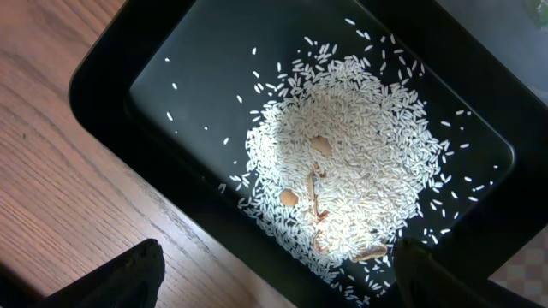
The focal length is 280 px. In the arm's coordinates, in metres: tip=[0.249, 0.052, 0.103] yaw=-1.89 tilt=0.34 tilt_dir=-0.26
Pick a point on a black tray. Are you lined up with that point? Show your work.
Black tray: pixel (467, 81)
Going straight down, the gripper lands at: (278, 183)
Gap right in the picture: about 0.121 m
Gap up in the picture: about 0.073 m
Picture right, in the arm's axes = (cos(yaw), sin(yaw)) = (cos(-1.89), sin(-1.89)) = (-0.314, -0.949)
Picture up, in the arm's axes = (-sin(yaw), cos(yaw)) = (0.949, -0.314)
Move = gap right * picture right + gap up * picture up = 0.121 * (-0.314, -0.949) + 0.073 * (0.949, -0.314) = (0.031, -0.138) m
Goal = tip + move = (0.249, 0.052) + (0.031, -0.138) = (0.280, -0.086) m
Distance to move = sqrt(0.031^2 + (-0.138)^2) = 0.141 m
Lined up (within 0.02 m)? 0.141 >= 0.02, so no
